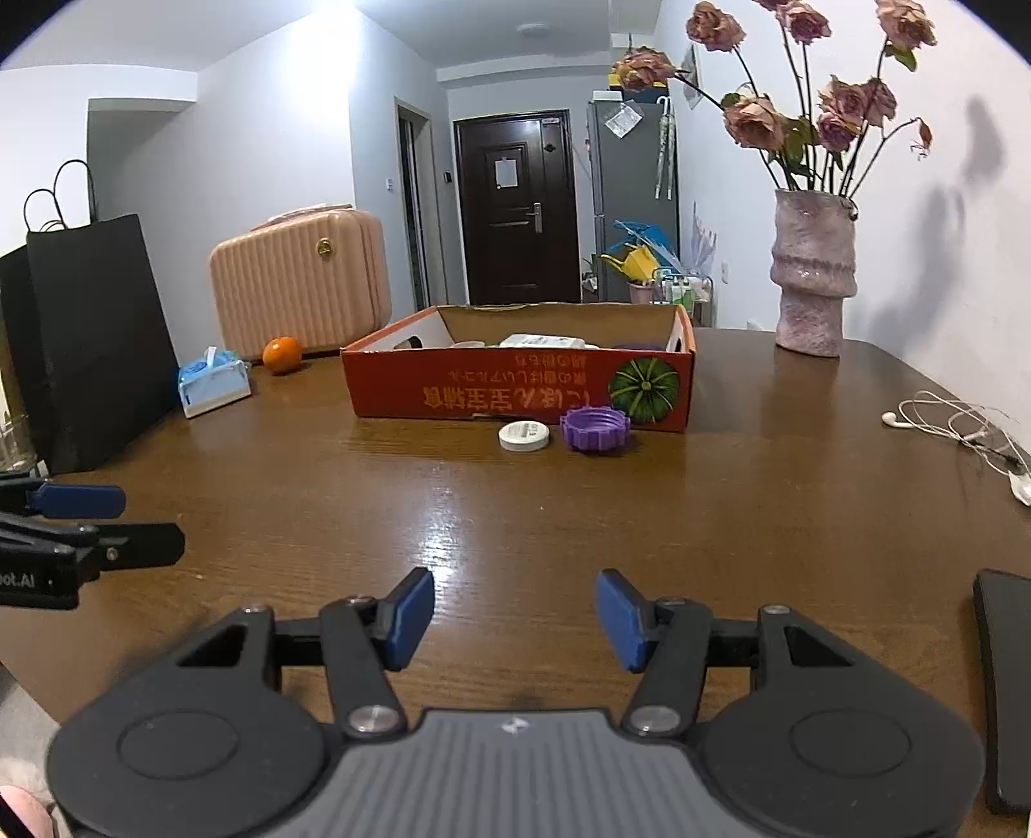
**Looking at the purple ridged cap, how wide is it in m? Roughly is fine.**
0.05 meters

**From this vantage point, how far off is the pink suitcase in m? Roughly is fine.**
0.67 meters

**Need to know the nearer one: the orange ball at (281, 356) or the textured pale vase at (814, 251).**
the textured pale vase

